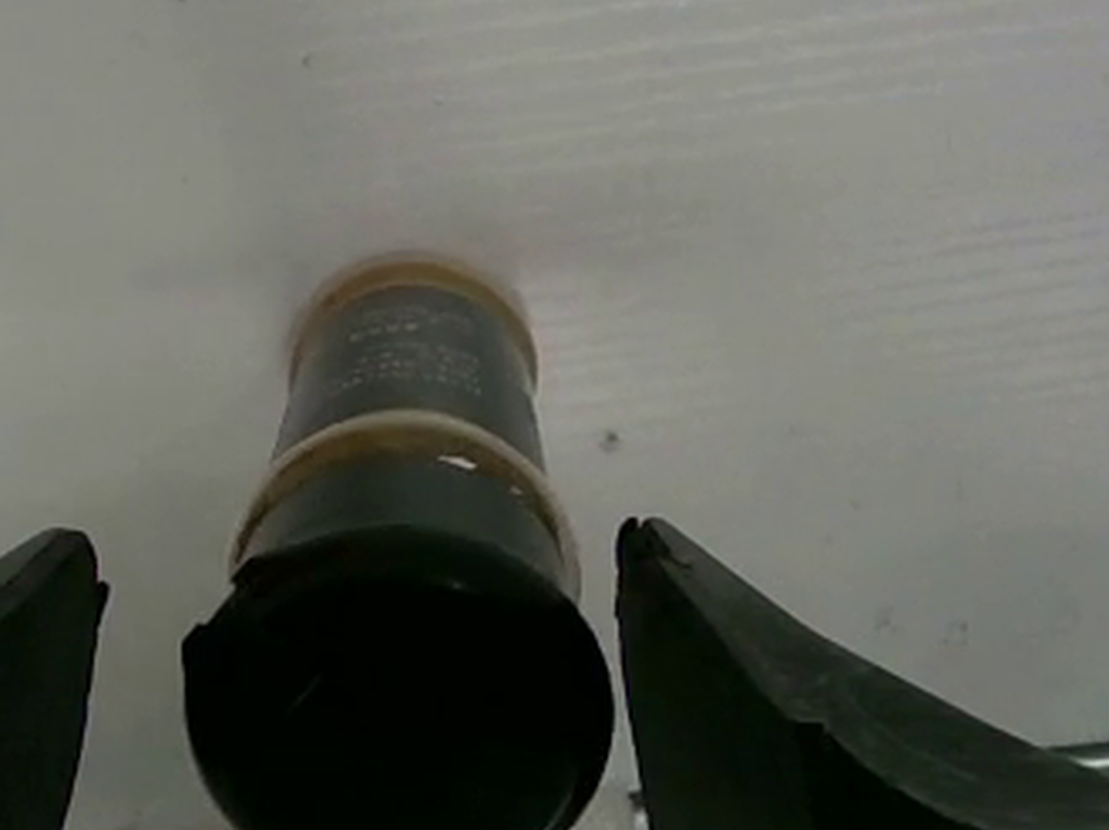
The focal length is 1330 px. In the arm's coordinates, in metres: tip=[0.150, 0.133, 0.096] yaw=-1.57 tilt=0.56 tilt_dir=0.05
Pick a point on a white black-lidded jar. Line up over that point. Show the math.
White black-lidded jar: pixel (401, 687)
Spot straight below the gripper: (356, 550)
Error right in the picture ≈ 0.006 m
Error up in the picture ≈ 0.000 m
Picture right, in the arm's axes = (cos(yaw), sin(yaw)) = (cos(-1.57), sin(-1.57)) = (0.001, -1.000)
Picture up, in the arm's axes = (-sin(yaw), cos(yaw)) = (1.000, 0.001)
Move = error right · picture right + error up · picture up = 0.006 · (0.001, -1.000) + 0.000 · (1.000, 0.001) = (0.000, -0.006) m
Goal = tip + move = (0.150, 0.133) + (0.000, -0.006) = (0.150, 0.127) m
Length of the move = √(0.000² + (-0.006)²) = 0.006 m
Lined up to begin with (within 0.02 m)? 0.006 < 0.02, so yes
